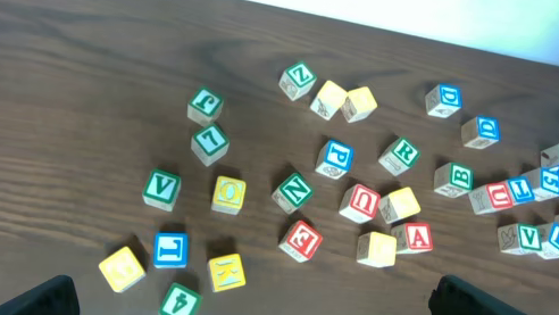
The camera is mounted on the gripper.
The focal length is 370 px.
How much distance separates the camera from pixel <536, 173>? roughly 19.3 inches
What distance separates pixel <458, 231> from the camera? roughly 18.1 inches
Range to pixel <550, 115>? roughly 22.6 inches
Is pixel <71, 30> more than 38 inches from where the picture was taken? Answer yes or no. no
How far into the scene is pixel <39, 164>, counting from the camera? roughly 14.3 inches
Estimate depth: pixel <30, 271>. roughly 12.8 inches
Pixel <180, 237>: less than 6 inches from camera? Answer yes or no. no
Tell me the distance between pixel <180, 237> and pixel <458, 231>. roughly 13.1 inches
